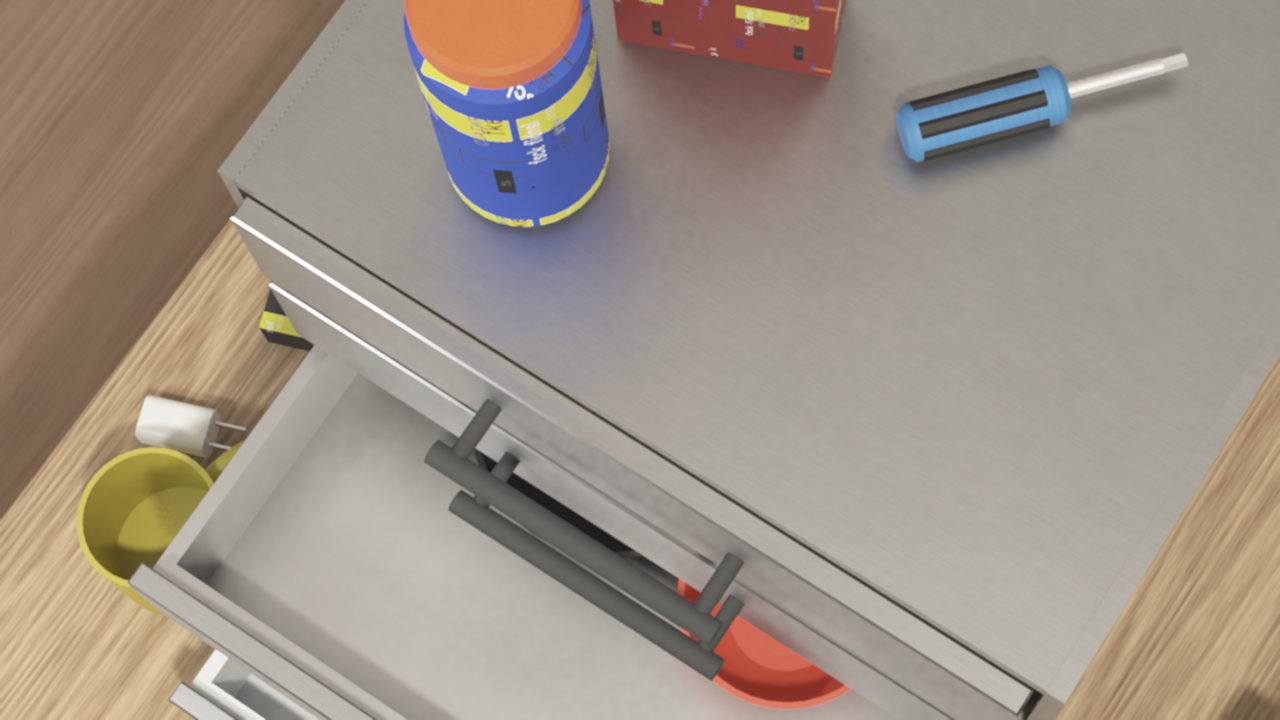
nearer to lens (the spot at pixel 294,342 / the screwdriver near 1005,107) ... the screwdriver near 1005,107
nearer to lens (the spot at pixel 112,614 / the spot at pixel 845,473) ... the spot at pixel 845,473
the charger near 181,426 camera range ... 1.37 meters
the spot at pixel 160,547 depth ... 1.37 meters
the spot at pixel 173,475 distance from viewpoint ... 1.35 meters
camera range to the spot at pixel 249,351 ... 1.40 meters
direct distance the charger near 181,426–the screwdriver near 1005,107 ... 0.60 meters
